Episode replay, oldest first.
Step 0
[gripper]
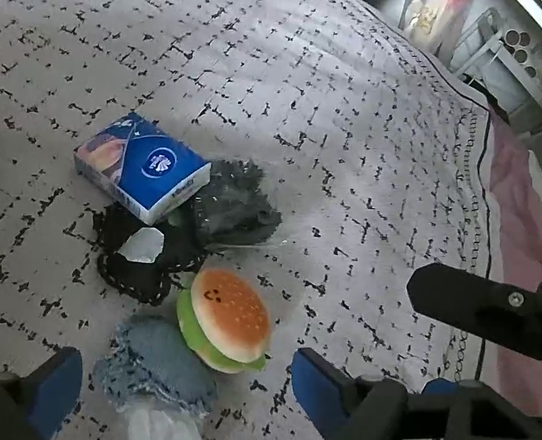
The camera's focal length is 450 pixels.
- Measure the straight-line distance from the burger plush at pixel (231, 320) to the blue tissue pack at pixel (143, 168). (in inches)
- 3.9 in
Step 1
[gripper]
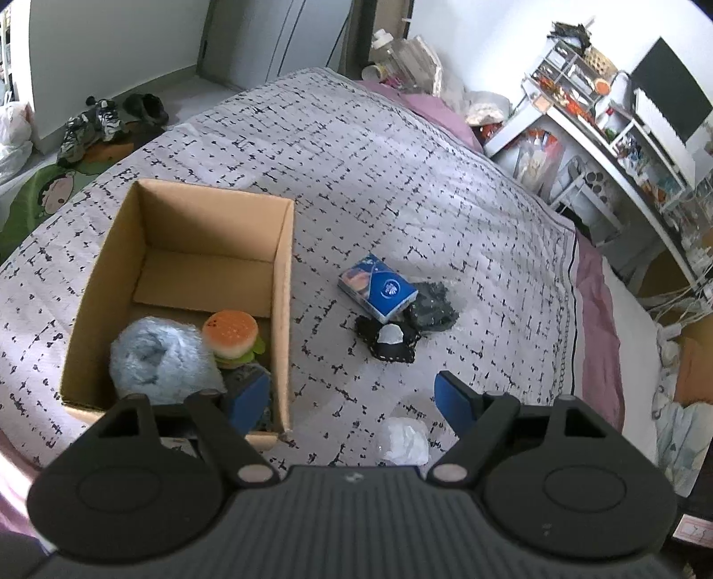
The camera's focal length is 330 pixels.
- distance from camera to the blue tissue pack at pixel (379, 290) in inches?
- 13.2 in
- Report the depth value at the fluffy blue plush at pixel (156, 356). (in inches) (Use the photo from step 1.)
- 8.0 in
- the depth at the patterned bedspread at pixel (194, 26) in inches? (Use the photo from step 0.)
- 15.6 in
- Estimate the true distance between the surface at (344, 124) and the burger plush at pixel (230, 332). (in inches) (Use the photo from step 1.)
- 17.8 in
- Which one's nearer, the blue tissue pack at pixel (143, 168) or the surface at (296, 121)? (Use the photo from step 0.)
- The blue tissue pack at pixel (143, 168)
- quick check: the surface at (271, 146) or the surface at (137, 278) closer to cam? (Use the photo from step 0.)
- The surface at (137, 278)
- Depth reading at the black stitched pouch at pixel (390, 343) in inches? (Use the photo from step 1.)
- 12.2 in
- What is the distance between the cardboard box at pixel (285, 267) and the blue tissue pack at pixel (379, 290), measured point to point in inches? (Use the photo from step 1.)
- 4.9 in
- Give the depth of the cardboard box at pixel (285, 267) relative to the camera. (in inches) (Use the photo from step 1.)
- 9.4 in
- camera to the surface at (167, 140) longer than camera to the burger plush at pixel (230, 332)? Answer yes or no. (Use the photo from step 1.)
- Yes
